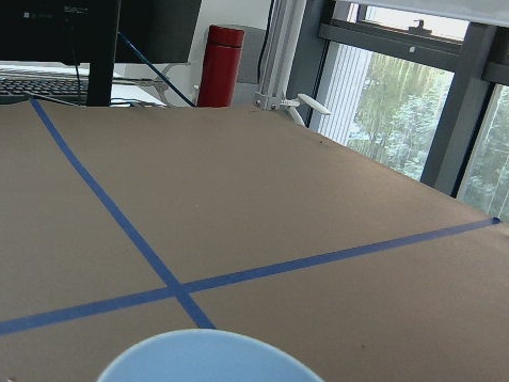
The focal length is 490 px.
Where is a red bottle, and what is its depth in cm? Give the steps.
Pixel: (223, 42)
Endpoints: (203, 65), (237, 70)
Size in the image = √((237 − 203)² + (70 − 65)²) = 34 px
Actual size ≈ 5.9 cm
Depth = focal length × actual size / size in the image = 490 × 5.9 / 34 = 85.0 cm
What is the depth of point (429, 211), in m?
0.515
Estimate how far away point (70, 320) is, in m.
0.278
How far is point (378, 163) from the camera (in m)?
0.643
